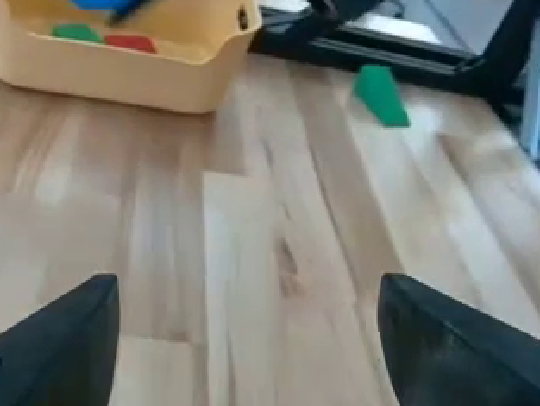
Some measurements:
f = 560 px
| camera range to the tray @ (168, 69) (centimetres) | 39.0 |
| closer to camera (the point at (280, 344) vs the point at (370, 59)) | point at (280, 344) |
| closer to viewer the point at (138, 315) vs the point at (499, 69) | point at (138, 315) |
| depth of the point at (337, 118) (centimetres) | 49.9 |
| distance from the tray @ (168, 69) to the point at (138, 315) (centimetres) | 18.7 |
